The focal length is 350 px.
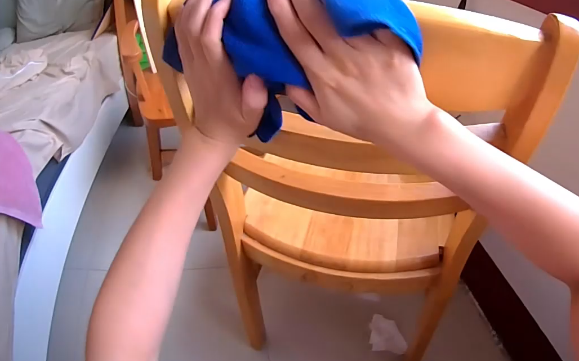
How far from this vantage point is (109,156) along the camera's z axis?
1.375 m

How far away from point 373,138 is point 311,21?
0.099 metres

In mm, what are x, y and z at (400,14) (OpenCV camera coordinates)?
(69, -108, 199)

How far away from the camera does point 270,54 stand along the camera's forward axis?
0.235 metres

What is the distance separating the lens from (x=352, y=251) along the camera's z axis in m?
0.584

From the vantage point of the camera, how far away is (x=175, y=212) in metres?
0.290

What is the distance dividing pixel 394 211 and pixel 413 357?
47.2 cm

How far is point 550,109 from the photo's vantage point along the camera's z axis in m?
0.242

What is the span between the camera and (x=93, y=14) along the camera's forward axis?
5.071ft

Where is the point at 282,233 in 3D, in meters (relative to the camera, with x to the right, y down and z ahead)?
(-0.015, 0.094, 0.619)

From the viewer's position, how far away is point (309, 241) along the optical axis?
1.987 ft

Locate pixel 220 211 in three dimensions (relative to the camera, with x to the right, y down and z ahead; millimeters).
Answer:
(-117, 53, 579)

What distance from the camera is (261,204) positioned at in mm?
677

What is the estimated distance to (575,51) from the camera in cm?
19.6
